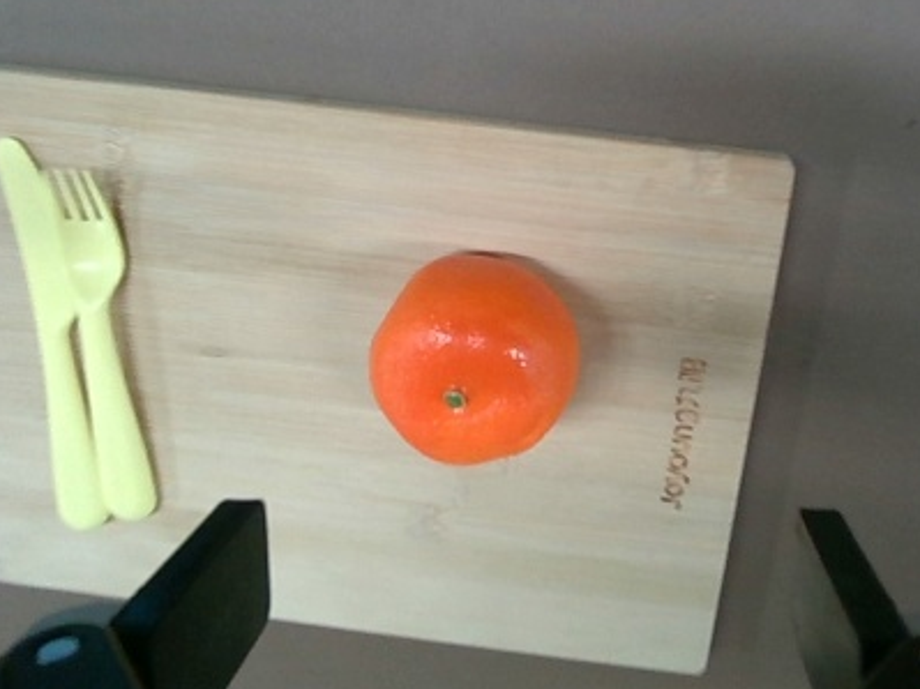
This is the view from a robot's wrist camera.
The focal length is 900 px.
For alignment with the orange at pixel [476, 349], how should the TCP move sideways and vertically in the tool frame (metres)?
=> left by 0.028, up by 0.006
What's the camera depth reading for the orange at pixel [476, 349] (metres)?
=> 0.301
